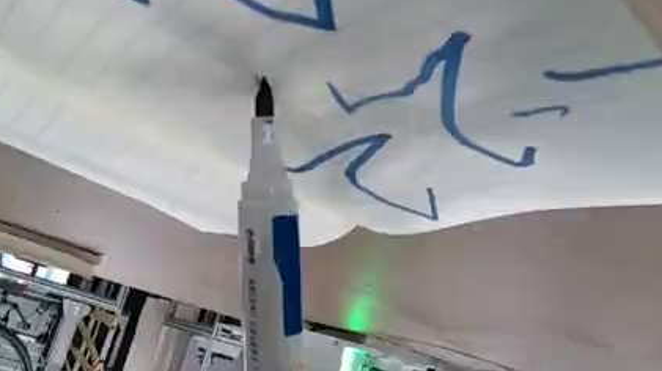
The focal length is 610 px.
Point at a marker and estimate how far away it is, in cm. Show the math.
Position in the image: (269, 220)
Opposite edges: (245, 339), (300, 337)
Size in pixels = sqrt((300 - 245)^2 + (339 - 337)^2) = 55 px
Real size: about 1.2 cm
Distance from the camera = focal length * real size / size in pixels = 610 * 1.2 / 55 = 13.3 cm
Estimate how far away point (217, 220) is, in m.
0.297
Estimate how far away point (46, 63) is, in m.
0.165
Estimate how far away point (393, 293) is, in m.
0.450
